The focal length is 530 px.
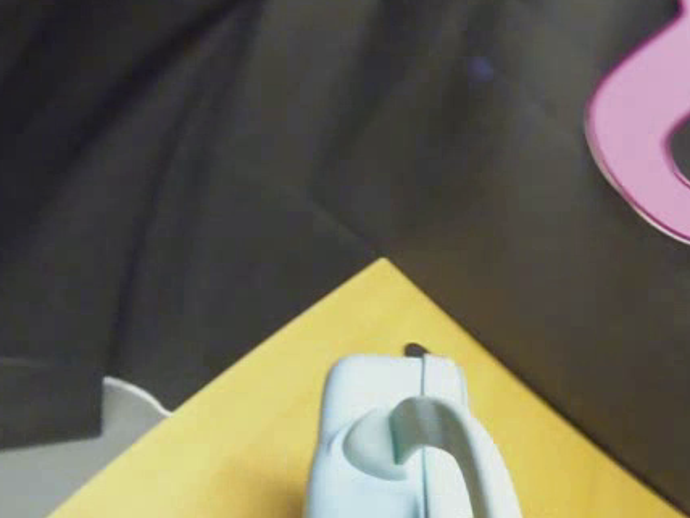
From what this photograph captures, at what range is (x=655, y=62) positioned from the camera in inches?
18.45

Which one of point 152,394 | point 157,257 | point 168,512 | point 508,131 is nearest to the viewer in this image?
point 168,512

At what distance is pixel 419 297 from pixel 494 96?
341 mm

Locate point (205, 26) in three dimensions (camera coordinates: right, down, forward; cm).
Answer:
(-21.0, -34.3, 61.0)

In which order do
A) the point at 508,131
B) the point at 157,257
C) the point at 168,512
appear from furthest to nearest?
the point at 157,257
the point at 508,131
the point at 168,512

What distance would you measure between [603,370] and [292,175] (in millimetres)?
550

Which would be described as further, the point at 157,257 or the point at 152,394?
the point at 152,394

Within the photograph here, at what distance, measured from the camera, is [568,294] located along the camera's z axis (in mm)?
623

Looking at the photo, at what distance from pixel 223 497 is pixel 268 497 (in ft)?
0.134

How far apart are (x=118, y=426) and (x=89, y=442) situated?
86 mm

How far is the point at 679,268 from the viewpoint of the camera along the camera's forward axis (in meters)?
0.531

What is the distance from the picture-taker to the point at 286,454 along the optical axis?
1.411 ft

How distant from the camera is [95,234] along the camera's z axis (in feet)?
2.464

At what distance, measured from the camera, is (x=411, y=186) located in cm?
68.7

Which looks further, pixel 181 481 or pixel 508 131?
pixel 508 131

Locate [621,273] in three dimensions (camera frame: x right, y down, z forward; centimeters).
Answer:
(34.1, 1.6, 57.4)

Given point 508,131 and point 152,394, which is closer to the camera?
point 508,131

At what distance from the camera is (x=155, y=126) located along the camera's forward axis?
702mm

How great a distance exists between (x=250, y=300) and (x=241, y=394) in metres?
0.408

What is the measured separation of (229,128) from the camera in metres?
0.746

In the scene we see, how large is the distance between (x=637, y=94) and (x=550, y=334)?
38.2 centimetres

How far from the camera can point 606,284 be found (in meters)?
0.589

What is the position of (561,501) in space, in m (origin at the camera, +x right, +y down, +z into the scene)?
(0.257, 0.351, 0.544)
